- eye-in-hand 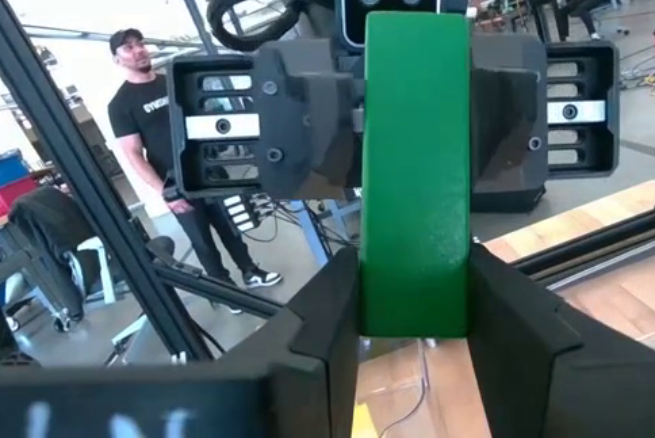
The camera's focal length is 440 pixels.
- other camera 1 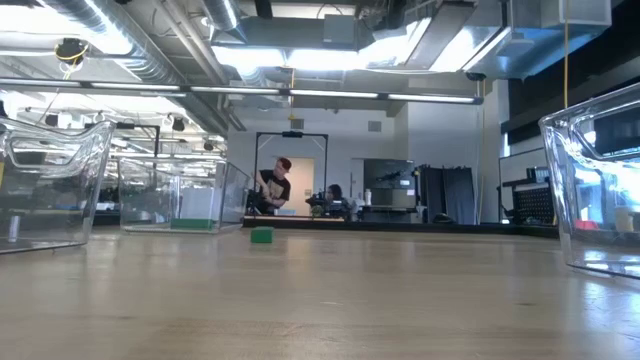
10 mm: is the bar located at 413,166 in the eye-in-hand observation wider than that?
Yes
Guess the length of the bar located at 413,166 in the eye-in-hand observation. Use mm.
70 mm
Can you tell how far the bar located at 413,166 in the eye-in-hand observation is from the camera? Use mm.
94 mm
